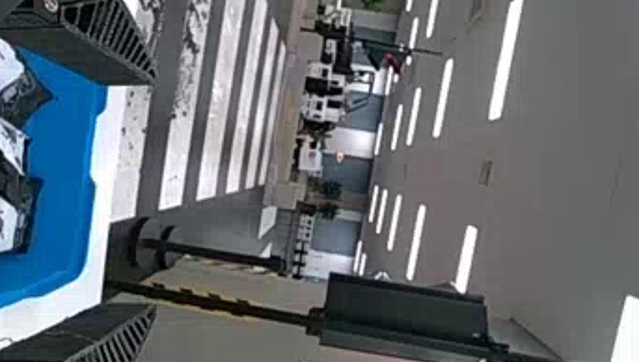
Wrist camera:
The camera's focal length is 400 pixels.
The camera sees the surface at (429, 111) at a depth of 7.48 meters.
The surface at (557, 314) sits 2.68 meters from the camera.
From the viewpoint of this photo, the surface at (539, 256) is 3.05 meters away.
The surface at (407, 252) appears at a camera distance of 6.98 meters.
When the surface at (226, 280) and the surface at (256, 159) are compared by distance to the camera, the closer is the surface at (226, 280).
The surface at (552, 81) sits 3.45 meters from the camera.
The distance from the surface at (429, 111) to the surface at (256, 159) is 3.53 meters.
In the real scene, the surface at (539, 256) and the surface at (407, 252) are separated by 3.99 meters, point to point.
